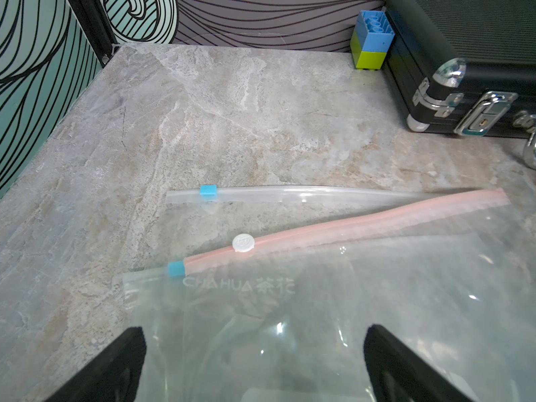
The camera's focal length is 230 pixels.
How far left or right, up or down, and forward or back must the fingertips move to reach the black case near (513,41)? Answer: 25.0 cm right, 12.3 cm up, 19.8 cm forward
Would the gripper have to move left or right to meet the pink zip strip? Answer: Right
Approach-axis distance from fingertips to the pink zip strip, please. Answer: 9.6 cm
